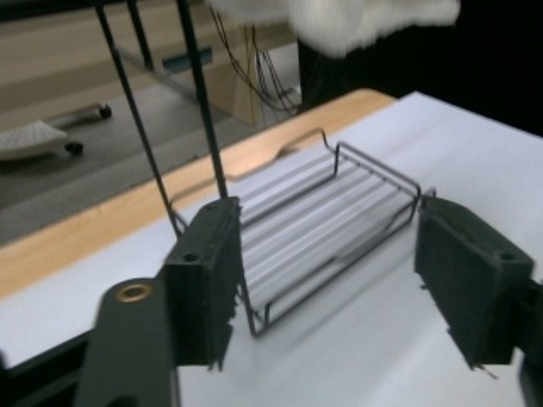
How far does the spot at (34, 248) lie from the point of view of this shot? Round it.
around 39 centimetres
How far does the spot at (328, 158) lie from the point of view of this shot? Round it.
around 46 centimetres
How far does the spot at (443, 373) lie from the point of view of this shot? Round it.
around 25 centimetres
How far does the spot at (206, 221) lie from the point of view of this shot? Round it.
around 9 centimetres
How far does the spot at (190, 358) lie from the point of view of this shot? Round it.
around 8 centimetres
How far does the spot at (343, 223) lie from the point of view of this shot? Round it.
around 37 centimetres
